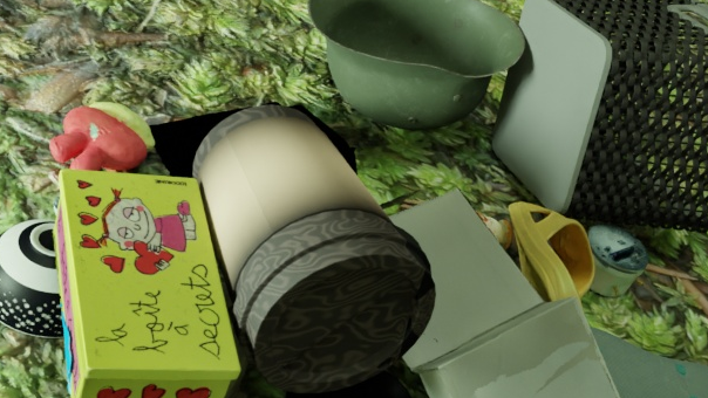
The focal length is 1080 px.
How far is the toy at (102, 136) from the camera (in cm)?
113.5
